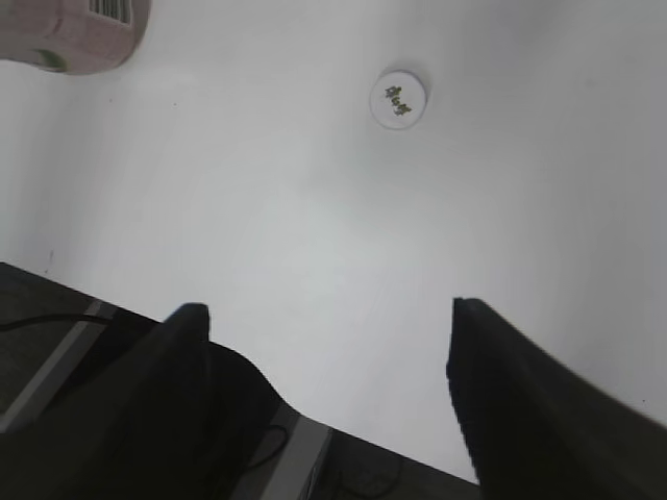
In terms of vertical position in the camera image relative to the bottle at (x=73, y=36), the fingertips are further down.
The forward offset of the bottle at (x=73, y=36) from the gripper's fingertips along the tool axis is 16.0 cm.
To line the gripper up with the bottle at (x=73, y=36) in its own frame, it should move 11.7 cm left and 5.6 cm up.
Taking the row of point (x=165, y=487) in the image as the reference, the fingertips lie above it.
